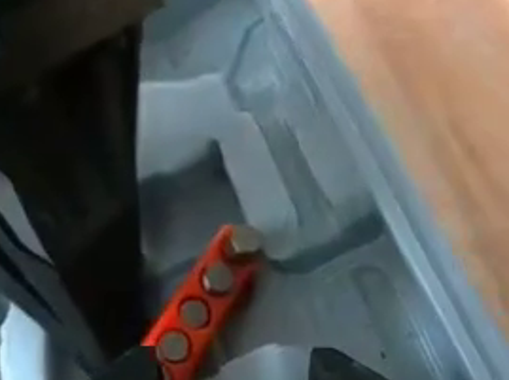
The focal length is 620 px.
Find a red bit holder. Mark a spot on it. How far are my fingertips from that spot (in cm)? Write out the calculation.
Where the fingertips would meet: pixel (241, 375), depth ≈ 11.0 cm
Red bit holder: pixel (214, 288), depth ≈ 12.2 cm
Forward = object depth - fingertip depth = 12.2 - 11.0 = 1.2 cm
Right of the fingertips ≈ -0.4 cm
Down from the fingertips ≈ -1.5 cm
Total distance = √(forward² + right² + down²) = √(1.2² + (-0.4)² + (-1.5)²) = 2.0 cm
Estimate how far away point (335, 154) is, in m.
0.128
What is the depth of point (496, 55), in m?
0.128
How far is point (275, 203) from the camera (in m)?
0.131
